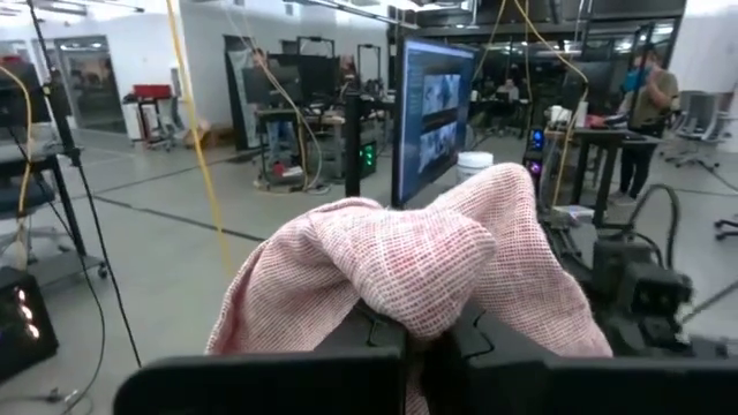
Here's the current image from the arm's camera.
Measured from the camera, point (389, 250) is 0.08 m away.
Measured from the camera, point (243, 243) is 3.46 m away.
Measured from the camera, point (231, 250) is 3.33 m away.
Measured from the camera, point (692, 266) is 3.06 m away.
